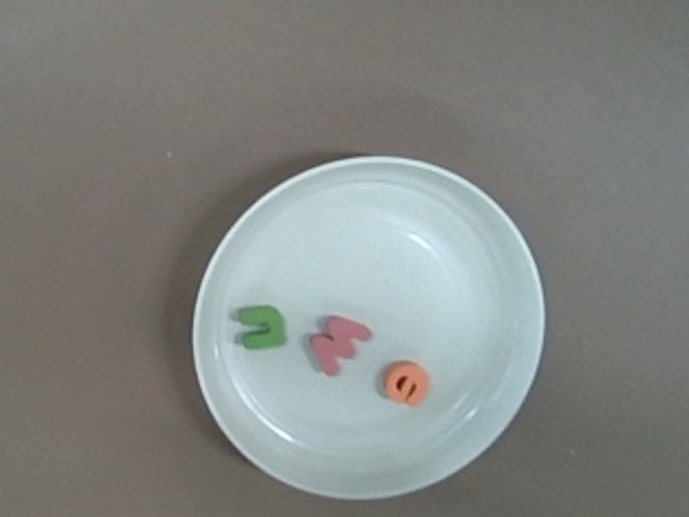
Compute the depth of point (631, 55) in camera coordinates. Use mm. Return JSON.
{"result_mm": 502}

Compute the depth of point (105, 150) in camera coordinates. Use mm. Return JSON.
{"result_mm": 454}

Compute the depth of point (59, 298) in camera coordinates. Use mm. Return JSON.
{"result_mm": 463}

Compute the depth of point (624, 511) in camera coordinates. Use mm. Return JSON.
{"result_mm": 556}

